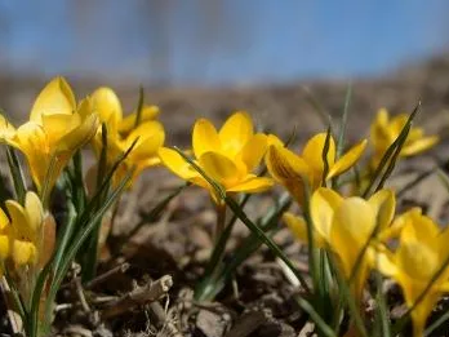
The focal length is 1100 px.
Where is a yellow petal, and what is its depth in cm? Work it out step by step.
Position in the image: (352, 233)
Endpoints: (346, 278), (356, 198)
Size in the image = sqrt((356 - 346)^2 + (278 - 198)^2) = 81 px
Real size: about 2.6 cm
Distance from the camera = focal length * real size / size in the image = 1100 * 2.6 / 81 = 35.3 cm
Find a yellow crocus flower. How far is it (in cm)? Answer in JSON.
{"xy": [432, 266], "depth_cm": 34.6}
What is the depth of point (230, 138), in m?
0.425
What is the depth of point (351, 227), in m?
0.354
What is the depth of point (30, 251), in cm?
38.5
